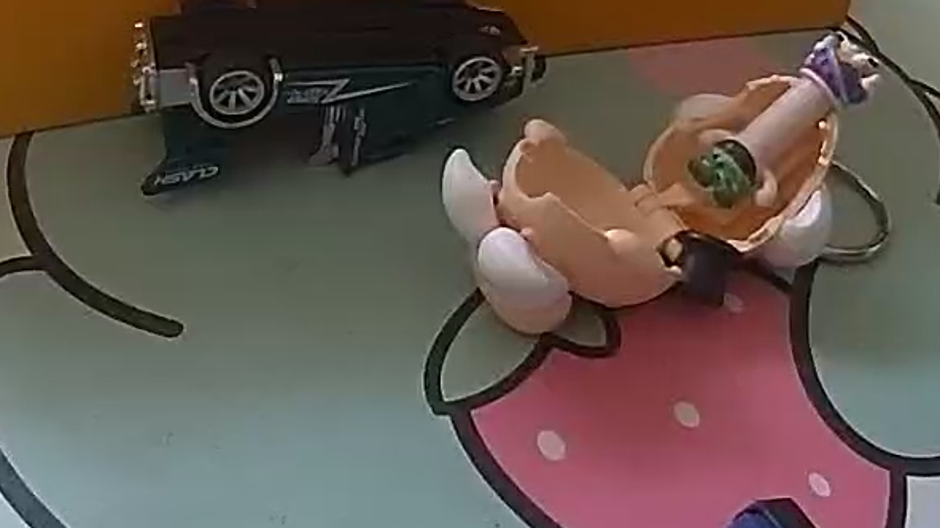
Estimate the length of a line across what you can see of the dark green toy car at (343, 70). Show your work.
Actual size ≈ 6.8 cm
Endpoints: (140, 95), (534, 47)
Size in pixels = √((534 − 140)² + (95 − 47)²) = 397 px
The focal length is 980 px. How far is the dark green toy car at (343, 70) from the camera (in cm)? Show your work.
Depth = focal length × actual size / size in pixels = 980 × 6.8 / 397 = 16.8 cm
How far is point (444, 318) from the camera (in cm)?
14.8
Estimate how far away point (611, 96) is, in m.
0.193
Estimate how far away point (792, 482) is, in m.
0.125
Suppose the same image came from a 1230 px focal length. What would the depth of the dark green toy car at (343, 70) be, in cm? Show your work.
Depth = focal length × actual size / size in pixels = 1230 × 6.8 / 397 = 21.1 cm
